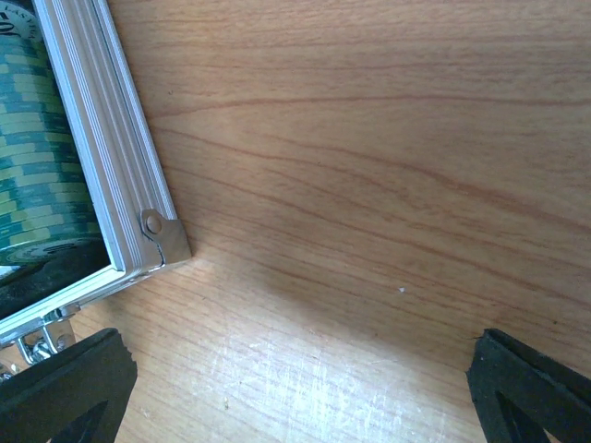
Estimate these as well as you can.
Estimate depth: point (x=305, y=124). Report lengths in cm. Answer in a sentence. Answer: The distance between the lens and point (x=305, y=124) is 11.5 cm.
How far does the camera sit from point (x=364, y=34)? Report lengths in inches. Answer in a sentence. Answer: Point (x=364, y=34) lies at roughly 4.2 in from the camera.
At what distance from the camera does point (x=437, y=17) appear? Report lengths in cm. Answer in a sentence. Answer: Point (x=437, y=17) lies at roughly 9.9 cm from the camera.
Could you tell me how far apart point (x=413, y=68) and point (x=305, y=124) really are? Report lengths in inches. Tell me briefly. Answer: Straight-line distance, point (x=413, y=68) to point (x=305, y=124): 1.4 in.
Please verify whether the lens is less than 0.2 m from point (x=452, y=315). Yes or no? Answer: yes
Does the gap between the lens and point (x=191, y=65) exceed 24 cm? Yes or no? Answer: no
